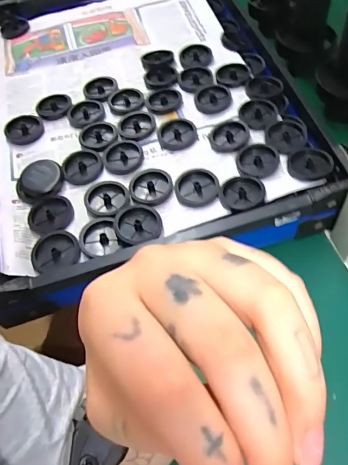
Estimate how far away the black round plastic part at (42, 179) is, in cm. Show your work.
Edges: (17, 181), (63, 181)
Physical size: about 5.9 cm
Apparent size = 63 - 17 = 46 px
Focal length: about 400 px
Distance = focal length * physical size / apparent size = 400 * 5.9 / 46 = 51.3 cm
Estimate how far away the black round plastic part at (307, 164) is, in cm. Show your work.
Edges: (287, 164), (334, 164)
Physical size: about 5.8 cm
Apparent size = 334 - 287 = 47 px
Distance = focal length * physical size / apparent size = 400 * 5.8 / 47 = 49.4 cm
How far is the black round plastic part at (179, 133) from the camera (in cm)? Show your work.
Edges: (157, 135), (197, 135)
Physical size: about 5.6 cm
Apparent size = 197 - 157 = 40 px
Distance = focal length * physical size / apparent size = 400 * 5.6 / 40 = 56.0 cm
